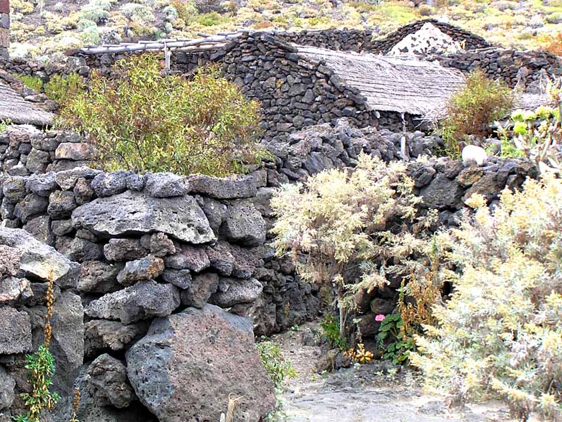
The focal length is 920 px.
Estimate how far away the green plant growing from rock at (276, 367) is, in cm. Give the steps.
Opposite edges: (259, 342), (283, 384)
Actual span ≈ 34.8 cm
Span in pixels = √((283 - 259)² + (384 - 342)²) = 48 px
Depth = focal length · actual span / span in pixels = 920 · 34.8 / 48 = 667.0 cm
